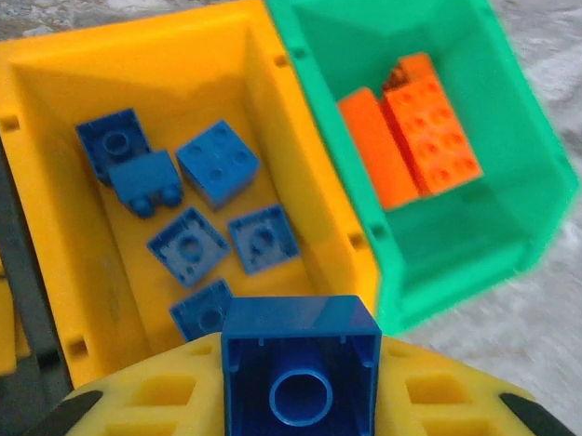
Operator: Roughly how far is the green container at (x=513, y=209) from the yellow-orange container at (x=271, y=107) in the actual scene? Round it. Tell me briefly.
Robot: Straight line: 0.15 m.
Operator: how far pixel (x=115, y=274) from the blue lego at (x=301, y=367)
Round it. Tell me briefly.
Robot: It's about 0.14 m.
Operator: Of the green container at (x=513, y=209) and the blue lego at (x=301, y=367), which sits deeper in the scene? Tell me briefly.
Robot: It's the green container.
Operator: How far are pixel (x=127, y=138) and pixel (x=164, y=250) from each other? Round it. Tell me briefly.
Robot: The distance is about 0.06 m.
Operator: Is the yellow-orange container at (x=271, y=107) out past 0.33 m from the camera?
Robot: no
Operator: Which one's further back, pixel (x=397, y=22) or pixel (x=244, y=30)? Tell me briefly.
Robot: Pixel (x=397, y=22) is farther.
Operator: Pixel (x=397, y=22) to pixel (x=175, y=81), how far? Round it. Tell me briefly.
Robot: Around 0.13 m, point to point.
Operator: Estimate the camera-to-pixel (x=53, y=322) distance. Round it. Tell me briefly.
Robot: Close to 0.13 m.
